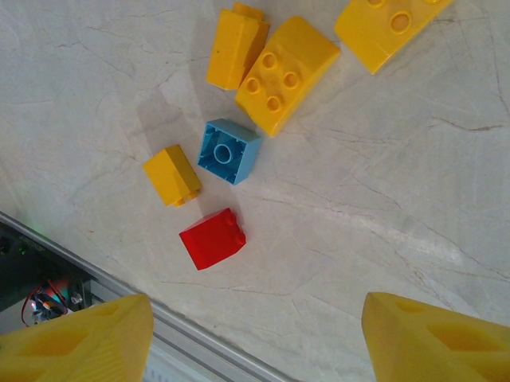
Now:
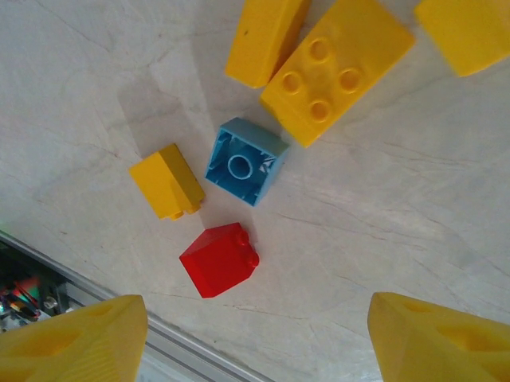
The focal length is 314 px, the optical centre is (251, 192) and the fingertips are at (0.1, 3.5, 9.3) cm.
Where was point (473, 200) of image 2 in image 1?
[402, 171]
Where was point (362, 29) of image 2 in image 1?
[297, 45]
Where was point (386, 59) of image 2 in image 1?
[315, 63]
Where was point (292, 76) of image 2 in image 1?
[253, 80]
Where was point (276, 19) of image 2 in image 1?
[236, 41]
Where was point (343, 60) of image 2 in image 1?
[286, 66]
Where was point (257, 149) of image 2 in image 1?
[233, 137]
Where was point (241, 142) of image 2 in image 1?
[224, 135]
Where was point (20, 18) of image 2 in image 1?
[70, 58]
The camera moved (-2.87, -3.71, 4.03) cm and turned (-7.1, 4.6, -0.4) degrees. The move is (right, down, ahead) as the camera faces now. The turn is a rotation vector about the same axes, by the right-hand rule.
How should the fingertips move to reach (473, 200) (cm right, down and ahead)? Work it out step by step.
Match in image 1: (402, 171)
Lens distortion: small
Without the rotation = (402, 171) rotated by (7.1, -4.6, 0.4) degrees = (374, 134)
Parallax in x = 374 - 473 = -99 px
Pixels from centre = 374 - 251 = 123 px
Depth = (focal length * move right - pixels from centre * move ahead) / parallax = (314 * (-2.87) - 123 * 4.03) / (-99) = (-901.18 - 495.69) / (-99) = -1396.87 / (-99) = 14.1 cm
Right of the camera = (x - centre x) * depth / focal length = (473 - 251) * 14.1 / 314 = 10.0 cm
Down from the camera = (y - centre y) * depth / focal length = (200 - 192) * 14.1 / 314 = 0.4 cm
Offset = (right, down, depth) - fingertips = (10.0, 0.4, 14.1) - (0.1, 3.5, 9.3) = (9.9, -3.1, 4.8) cm
Between the fingers? no
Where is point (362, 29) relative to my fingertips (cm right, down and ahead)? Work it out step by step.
Match in image 1: (297, 45)
Lens distortion: small
Without the rotation = (297, 45) rotated by (7.1, -4.6, 0.4) degrees = (275, -4)
Parallax in x = 275 - 362 = -87 px
Pixels from centre = 275 - 251 = 24 px
Depth = (focal length * move right - pixels from centre * move ahead) / parallax = (314 * (-2.87) - 24 * 4.03) / (-87) = (-901.18 - 96.72) / (-87) = -997.9 / (-87) = 11.5 cm
Right of the camera = (x - centre x) * depth / focal length = (362 - 251) * 11.5 / 314 = 4.1 cm
Down from the camera = (y - centre y) * depth / focal length = (29 - 192) * 11.5 / 314 = -6.0 cm
Offset = (right, down, depth) - fingertips = (4.1, -6.0, 11.5) - (0.1, 3.5, 9.3) = (4.0, -9.5, 2.2) cm
Between the fingers? no
